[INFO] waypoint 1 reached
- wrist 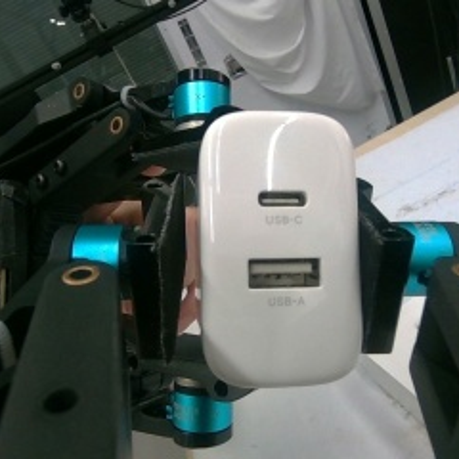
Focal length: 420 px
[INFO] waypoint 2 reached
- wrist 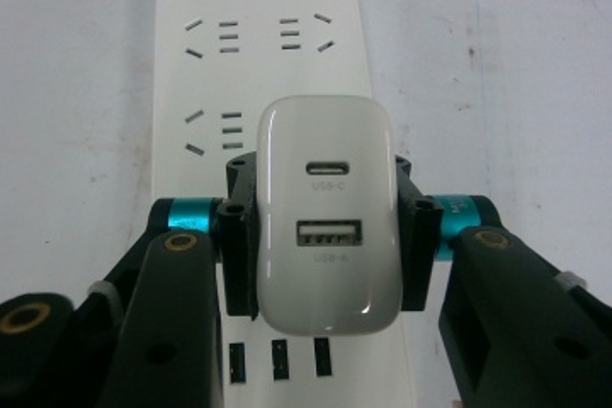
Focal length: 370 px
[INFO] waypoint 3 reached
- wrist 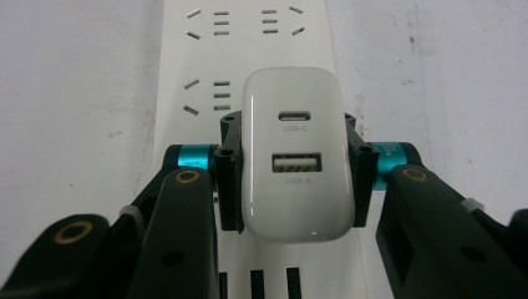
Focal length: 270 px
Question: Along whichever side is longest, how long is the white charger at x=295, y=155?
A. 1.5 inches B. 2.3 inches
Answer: B.

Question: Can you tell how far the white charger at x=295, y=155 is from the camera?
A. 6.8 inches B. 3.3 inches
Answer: B.

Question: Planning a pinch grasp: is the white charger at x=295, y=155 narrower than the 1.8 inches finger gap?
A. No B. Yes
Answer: B.

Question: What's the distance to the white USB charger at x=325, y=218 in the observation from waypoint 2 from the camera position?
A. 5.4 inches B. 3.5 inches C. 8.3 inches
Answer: B.

